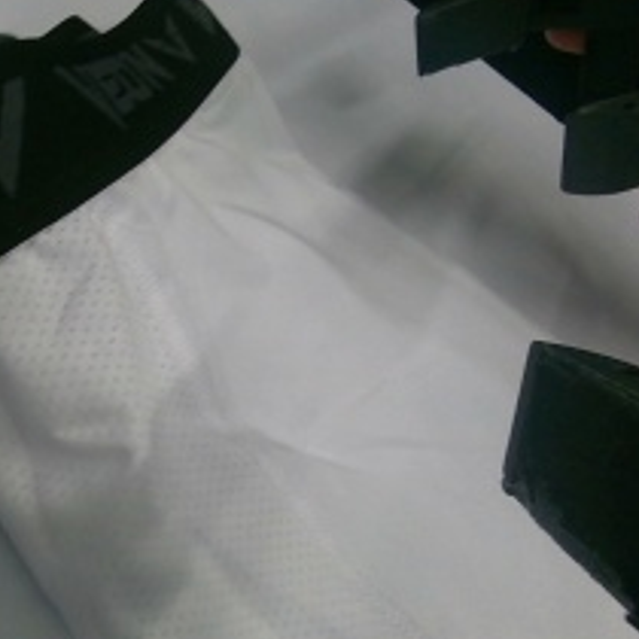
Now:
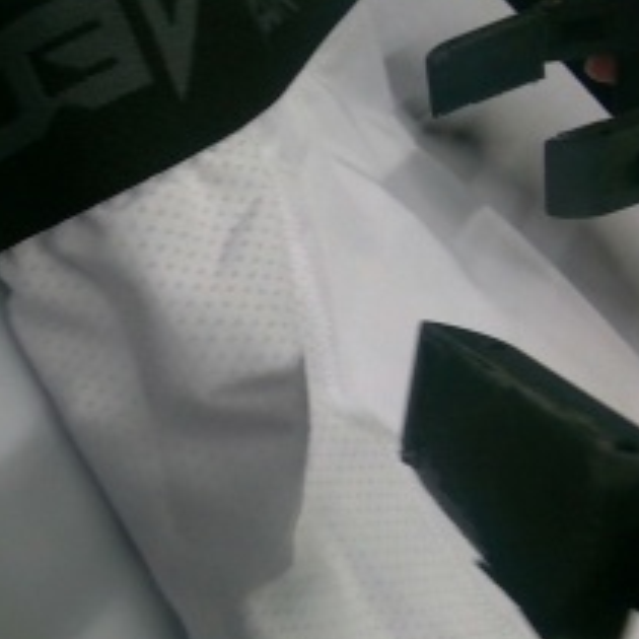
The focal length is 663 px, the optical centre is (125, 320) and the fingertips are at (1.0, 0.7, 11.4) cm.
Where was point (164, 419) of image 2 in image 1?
[35, 455]
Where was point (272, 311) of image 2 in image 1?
[106, 357]
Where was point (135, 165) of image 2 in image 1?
out of view
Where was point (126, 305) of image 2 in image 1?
out of view
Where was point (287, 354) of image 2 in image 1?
[121, 390]
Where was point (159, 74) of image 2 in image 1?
out of view
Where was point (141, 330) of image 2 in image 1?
[1, 385]
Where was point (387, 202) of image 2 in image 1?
[276, 235]
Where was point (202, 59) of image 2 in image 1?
[28, 161]
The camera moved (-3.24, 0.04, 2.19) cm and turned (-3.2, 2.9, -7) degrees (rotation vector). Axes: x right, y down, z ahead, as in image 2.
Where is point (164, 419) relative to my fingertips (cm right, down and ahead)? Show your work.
In image 1: (35, 455)
Lens distortion: small
Corrected for the turn = (35, 455) rotated by (3.2, -2.9, 7) degrees = (-12, 404)
Parallax in x = -12 - 164 = -176 px
Pixels from centre = -12 - 125 = -137 px
Depth = (focal length * move right - pixels from centre * move ahead) / parallax = (663 * (-3.24) - (-137) * 2.19) / (-176) = (-2148.12 - (-300.03)) / (-176) = -1848.09 / (-176) = 10.5 cm
Right of the camera = (x - centre x) * depth / focal length = (164 - 125) * 10.5 / 663 = 0.6 cm
Down from the camera = (y - centre y) * depth / focal length = (419 - 320) * 10.5 / 663 = 1.6 cm
From the fingertips = (right, down, depth) - fingertips = (0.6, 1.6, 10.5) - (1.0, 0.7, 11.4) = (-0.4, 0.9, -0.9) cm
Is that point where the fingertips would close? yes
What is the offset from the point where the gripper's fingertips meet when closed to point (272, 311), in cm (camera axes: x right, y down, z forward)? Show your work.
In image 1: (106, 357)
Lens distortion: small
Corrected for the turn = (106, 357) rotated by (3.2, -2.9, 7) degrees = (70, 315)
Parallax in x = 70 - 272 = -202 px
Pixels from centre = 70 - 125 = -55 px
Depth = (focal length * move right - pixels from centre * move ahead) / parallax = (663 * (-3.24) - (-55) * 2.19) / (-202) = (-2148.12 - (-120.45)) / (-202) = -2027.67 / (-202) = 10.0 cm
Right of the camera = (x - centre x) * depth / focal length = (272 - 125) * 10.0 / 663 = 2.2 cm
Down from the camera = (y - centre y) * depth / focal length = (311 - 320) * 10.0 / 663 = -0.1 cm
From the fingertips = (right, down, depth) - fingertips = (2.2, -0.1, 10.0) - (1.0, 0.7, 11.4) = (1.2, -0.8, -1.4) cm
Is that point where the fingertips would close? maybe
